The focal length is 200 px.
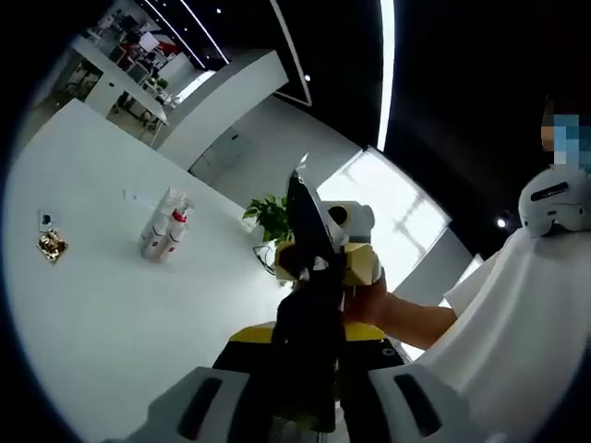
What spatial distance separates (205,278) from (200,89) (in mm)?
2933

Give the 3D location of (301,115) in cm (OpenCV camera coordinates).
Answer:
(-7.1, -212.9, 306.6)

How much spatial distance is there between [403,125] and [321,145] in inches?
52.30

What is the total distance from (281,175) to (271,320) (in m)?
2.53

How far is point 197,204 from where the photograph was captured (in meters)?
0.88

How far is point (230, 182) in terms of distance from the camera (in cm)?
300.6

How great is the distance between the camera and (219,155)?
3160mm

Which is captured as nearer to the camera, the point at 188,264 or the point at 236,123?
the point at 188,264

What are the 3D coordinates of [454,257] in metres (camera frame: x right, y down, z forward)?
(2.139, 0.334, 2.182)

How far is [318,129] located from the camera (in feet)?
9.66

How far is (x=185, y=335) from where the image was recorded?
302 millimetres

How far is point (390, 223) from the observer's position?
8.117 ft

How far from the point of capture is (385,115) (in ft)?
5.65

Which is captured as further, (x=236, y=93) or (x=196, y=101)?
(x=236, y=93)

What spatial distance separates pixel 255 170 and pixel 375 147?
1.95 m

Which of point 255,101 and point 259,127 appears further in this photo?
point 259,127

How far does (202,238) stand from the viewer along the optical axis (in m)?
0.69

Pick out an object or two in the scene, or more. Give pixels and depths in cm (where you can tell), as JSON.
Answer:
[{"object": "white table", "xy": [111, 314]}, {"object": "green plant", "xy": [271, 217], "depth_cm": 117.8}]
